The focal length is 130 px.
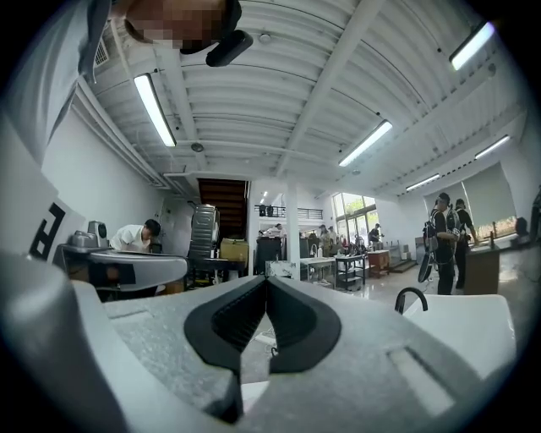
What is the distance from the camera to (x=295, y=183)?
3.052 metres

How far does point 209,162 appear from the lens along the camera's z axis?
8.733 ft

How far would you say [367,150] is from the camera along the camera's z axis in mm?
2085

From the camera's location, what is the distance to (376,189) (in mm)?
3668

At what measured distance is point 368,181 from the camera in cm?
326.4

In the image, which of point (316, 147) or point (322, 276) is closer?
point (316, 147)

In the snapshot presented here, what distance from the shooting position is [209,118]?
1.587m

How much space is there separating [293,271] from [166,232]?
411.7 centimetres

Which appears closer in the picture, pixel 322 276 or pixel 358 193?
pixel 322 276

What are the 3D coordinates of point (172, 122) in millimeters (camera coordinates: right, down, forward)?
(-1514, -1465, 1499)

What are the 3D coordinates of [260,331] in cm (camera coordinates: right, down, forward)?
(-7.4, 147.1, 125.4)

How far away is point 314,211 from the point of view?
17.938 feet

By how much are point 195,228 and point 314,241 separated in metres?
2.990

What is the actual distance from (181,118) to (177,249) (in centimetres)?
429.5

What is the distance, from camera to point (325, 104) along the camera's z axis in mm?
1363

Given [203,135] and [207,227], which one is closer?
[203,135]

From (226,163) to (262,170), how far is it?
0.853m
